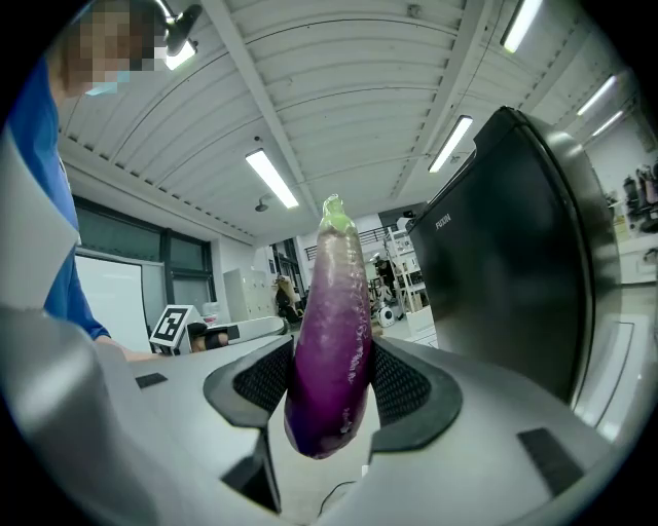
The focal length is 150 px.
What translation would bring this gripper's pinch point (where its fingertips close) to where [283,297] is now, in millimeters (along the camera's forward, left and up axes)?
(4077, 1369, -976)

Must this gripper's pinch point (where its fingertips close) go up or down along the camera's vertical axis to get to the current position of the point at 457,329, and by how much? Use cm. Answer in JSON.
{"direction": "down", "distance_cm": 11.1}

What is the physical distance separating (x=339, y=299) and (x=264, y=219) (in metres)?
3.654

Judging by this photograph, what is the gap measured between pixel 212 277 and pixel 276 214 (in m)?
1.869

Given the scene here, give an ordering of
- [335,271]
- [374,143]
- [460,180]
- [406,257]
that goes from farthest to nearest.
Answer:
[406,257]
[374,143]
[460,180]
[335,271]

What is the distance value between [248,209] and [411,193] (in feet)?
12.938

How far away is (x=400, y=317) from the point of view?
3290mm

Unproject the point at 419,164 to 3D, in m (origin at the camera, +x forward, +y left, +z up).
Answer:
(2.340, -1.588, 1.742)

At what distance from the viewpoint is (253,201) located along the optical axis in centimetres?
256.9

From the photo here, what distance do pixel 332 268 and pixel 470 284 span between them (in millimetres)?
291

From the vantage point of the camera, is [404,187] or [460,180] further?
[404,187]

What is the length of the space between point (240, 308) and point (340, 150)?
119.55 inches

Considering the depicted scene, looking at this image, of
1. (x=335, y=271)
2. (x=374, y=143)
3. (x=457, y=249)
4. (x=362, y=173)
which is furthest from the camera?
(x=362, y=173)

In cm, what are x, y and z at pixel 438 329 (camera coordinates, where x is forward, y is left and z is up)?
(40.1, -32.6, -21.1)

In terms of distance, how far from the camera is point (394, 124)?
5.315 feet

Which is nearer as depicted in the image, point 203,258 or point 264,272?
point 203,258

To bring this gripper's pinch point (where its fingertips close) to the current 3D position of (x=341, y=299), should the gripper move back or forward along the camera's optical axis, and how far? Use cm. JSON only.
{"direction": "back", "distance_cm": 2.1}

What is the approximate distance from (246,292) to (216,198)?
1.688 m

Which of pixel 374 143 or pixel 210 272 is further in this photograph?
pixel 210 272

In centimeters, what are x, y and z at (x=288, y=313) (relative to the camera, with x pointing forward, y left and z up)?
(408.8, 121.6, -147.1)

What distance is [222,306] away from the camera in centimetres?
248.8

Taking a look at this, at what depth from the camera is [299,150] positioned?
1792 millimetres

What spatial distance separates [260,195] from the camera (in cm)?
247.3

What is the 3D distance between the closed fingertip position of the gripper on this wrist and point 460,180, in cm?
29.2

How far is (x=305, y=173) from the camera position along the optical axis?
2.264 m

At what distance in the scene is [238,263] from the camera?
3.176 meters

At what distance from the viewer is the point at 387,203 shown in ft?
12.357
